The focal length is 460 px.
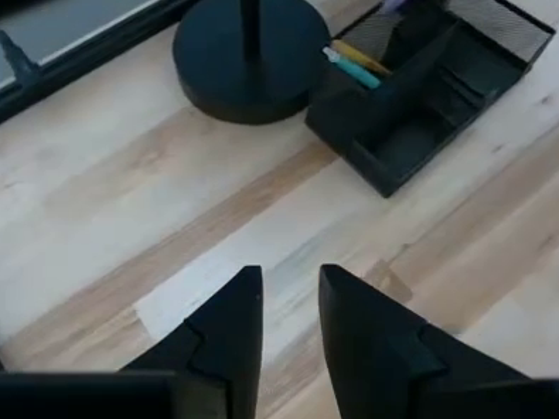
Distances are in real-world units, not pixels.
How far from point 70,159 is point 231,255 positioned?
17.6 centimetres

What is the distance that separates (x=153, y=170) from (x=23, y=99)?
14.7cm

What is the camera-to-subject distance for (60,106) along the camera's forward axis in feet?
1.407

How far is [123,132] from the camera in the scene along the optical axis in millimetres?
421

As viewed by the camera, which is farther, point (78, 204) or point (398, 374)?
point (78, 204)

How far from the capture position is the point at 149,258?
1.237ft

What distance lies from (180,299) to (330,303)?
29.2 centimetres

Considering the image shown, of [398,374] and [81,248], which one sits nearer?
[398,374]

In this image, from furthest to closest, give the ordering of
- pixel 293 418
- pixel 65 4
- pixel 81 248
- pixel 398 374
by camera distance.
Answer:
1. pixel 65 4
2. pixel 81 248
3. pixel 293 418
4. pixel 398 374

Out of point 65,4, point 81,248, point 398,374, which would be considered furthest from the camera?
point 65,4

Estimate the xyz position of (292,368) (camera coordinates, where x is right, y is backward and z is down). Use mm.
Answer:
(9, -349, 121)

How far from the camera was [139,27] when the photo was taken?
45.3 centimetres

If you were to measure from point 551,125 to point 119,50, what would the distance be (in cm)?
42.5

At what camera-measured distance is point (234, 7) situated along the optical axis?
449 millimetres

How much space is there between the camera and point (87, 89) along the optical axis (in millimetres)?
437

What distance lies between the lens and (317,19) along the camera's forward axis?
451 millimetres

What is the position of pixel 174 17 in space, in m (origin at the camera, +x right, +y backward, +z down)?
(-0.109, -0.467, -0.199)

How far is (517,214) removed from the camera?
0.406 meters

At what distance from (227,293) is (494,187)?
38.6 centimetres

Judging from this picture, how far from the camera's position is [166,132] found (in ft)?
1.388

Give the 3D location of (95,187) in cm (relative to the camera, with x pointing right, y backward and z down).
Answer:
(-16.4, -39.9, -2.0)

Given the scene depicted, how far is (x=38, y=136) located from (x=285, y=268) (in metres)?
0.261
